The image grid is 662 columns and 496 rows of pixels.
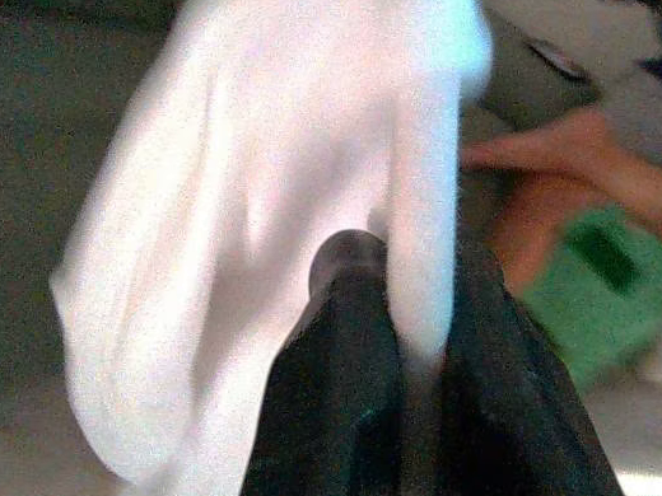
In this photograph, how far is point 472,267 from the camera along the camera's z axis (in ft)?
0.233

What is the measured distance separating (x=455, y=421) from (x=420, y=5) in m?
0.056

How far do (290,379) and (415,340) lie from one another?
0.016 metres

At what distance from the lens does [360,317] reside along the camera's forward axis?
65 millimetres

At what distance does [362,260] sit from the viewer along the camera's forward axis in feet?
0.247

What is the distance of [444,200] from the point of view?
6.5cm

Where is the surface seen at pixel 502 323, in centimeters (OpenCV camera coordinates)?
(2.2, 1.0, 6.4)

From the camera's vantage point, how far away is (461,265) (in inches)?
2.80

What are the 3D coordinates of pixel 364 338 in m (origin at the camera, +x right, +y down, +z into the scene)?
(0.004, 0.011, 0.062)

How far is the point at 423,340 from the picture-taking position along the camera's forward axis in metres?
0.065

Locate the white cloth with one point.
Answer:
[298,179]

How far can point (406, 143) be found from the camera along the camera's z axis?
0.211ft

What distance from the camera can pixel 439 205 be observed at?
6.4cm

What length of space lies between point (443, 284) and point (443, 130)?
2.0 cm
